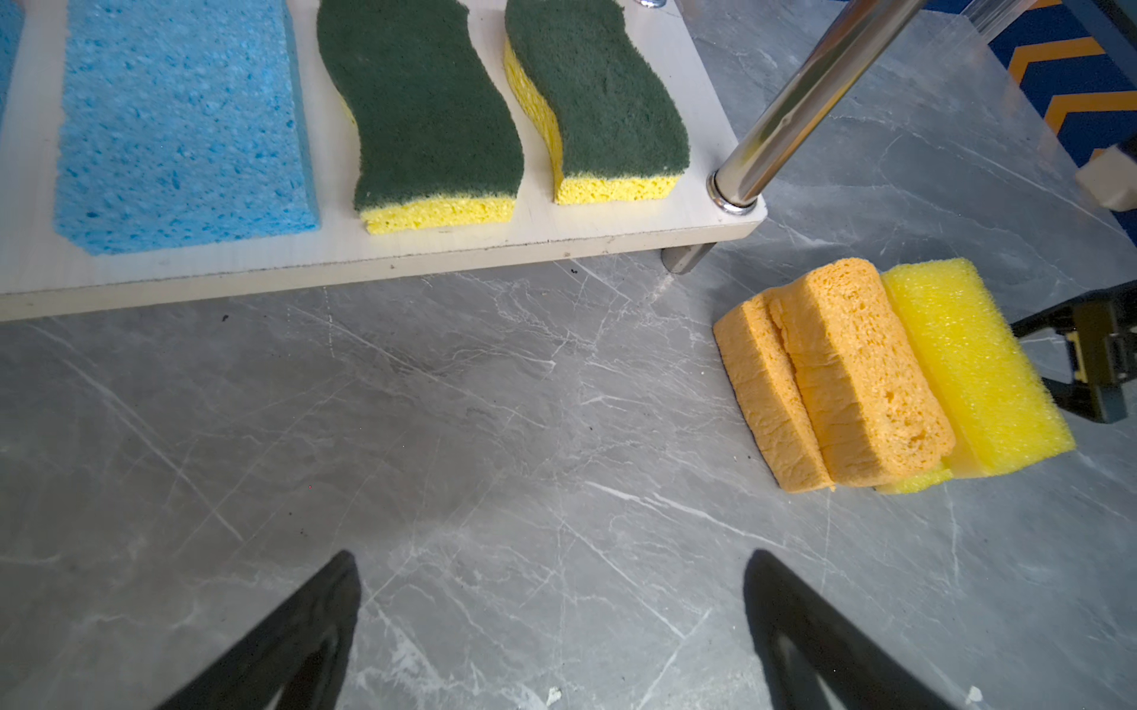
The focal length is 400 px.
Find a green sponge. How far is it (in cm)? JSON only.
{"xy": [440, 144], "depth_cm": 16.4}
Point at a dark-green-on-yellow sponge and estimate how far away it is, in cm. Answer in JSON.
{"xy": [597, 105], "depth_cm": 19.2}
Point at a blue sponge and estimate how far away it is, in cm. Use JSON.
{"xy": [183, 136], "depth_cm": 15.1}
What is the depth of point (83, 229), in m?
0.134
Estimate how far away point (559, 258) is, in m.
0.204
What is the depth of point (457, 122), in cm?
17.0
